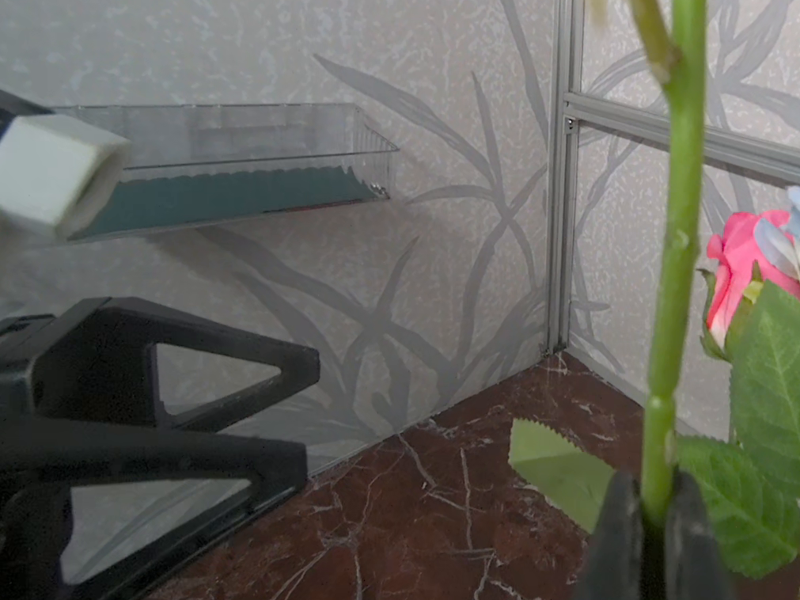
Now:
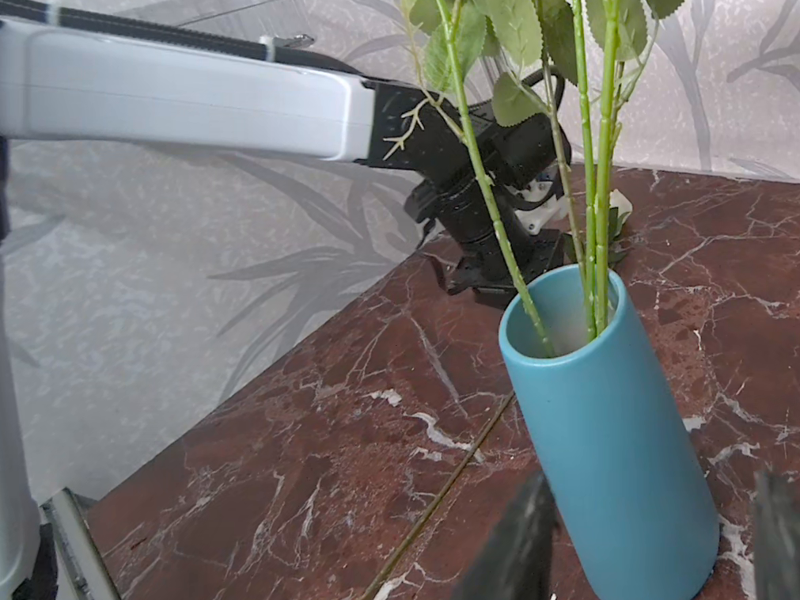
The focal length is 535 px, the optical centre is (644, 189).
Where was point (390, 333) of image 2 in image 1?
[322, 571]
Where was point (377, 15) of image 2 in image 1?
[466, 163]
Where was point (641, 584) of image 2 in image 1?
out of view
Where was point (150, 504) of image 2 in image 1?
out of view
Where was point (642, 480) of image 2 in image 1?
out of view
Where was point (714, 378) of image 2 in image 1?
out of view
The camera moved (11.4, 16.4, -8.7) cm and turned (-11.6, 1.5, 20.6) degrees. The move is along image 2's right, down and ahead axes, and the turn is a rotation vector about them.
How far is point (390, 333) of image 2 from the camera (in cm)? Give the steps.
Same point in image 1: (322, 571)
Lens distortion: small, but non-square pixels can throw off triangulation
Depth by eye ≈ 67.5 cm
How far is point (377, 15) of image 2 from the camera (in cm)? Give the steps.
Same point in image 1: (466, 163)
Lens distortion: small, but non-square pixels can throw off triangulation
Depth by eye ≈ 82.2 cm
